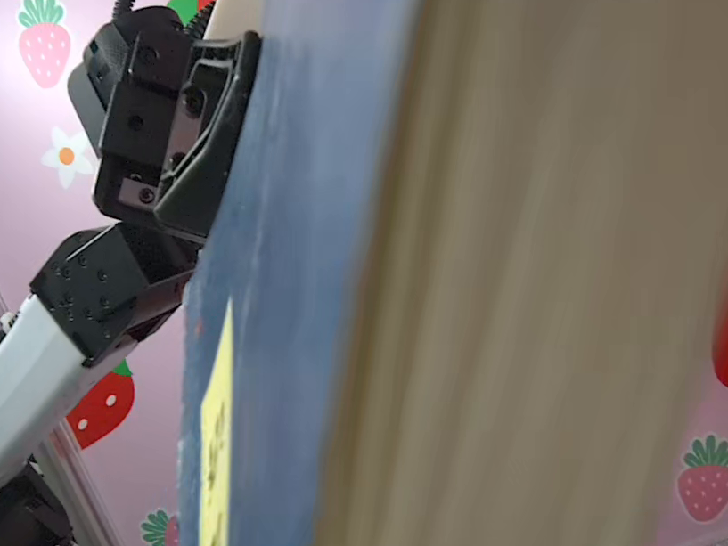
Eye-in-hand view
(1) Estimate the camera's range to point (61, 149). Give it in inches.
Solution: Roughly 27.3 inches from the viewpoint.
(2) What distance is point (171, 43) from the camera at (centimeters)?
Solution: Close to 22.8 centimeters.
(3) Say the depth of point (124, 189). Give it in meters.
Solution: Approximately 0.236 meters.
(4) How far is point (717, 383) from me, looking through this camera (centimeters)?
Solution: 66.7 centimeters.
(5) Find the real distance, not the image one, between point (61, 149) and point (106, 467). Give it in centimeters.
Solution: Just about 36.5 centimeters.
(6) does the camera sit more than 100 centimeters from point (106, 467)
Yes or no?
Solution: No.
